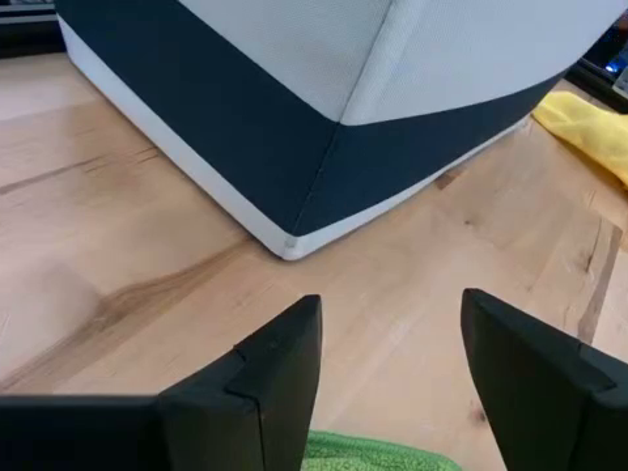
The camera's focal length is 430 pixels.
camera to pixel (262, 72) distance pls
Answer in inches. 6.2 in.
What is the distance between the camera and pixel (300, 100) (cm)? 15.0 cm.
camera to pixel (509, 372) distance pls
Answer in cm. 7.4 cm.
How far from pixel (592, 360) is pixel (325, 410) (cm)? 12.2 cm.
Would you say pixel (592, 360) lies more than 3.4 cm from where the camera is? Yes.
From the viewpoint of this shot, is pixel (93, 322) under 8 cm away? No.
